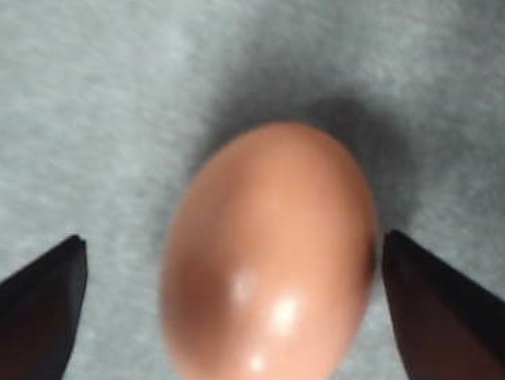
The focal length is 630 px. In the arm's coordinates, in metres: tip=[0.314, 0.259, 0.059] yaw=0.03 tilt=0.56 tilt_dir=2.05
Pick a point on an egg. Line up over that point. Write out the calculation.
Egg: pixel (271, 243)
Where the gripper would land: (239, 254)
Gap right in the picture ≈ 0.007 m
Gap up in the picture ≈ 0.003 m
Picture right, in the arm's axes = (cos(yaw), sin(yaw)) = (cos(0.03), sin(0.03)) = (1.000, 0.030)
Picture up, in the arm's axes = (-sin(yaw), cos(yaw)) = (-0.030, 1.000)
Move = gap right × picture right + gap up × picture up = 0.007 × (1.000, 0.030) + 0.003 × (-0.030, 1.000) = (0.007, 0.003) m
Target = tip + move = (0.314, 0.259) + (0.007, 0.003) = (0.321, 0.262) m
Distance to move = √(0.007² + 0.003²) = 0.008 m
Lined up already (within 0.02 m)? 0.008 < 0.02, so yes
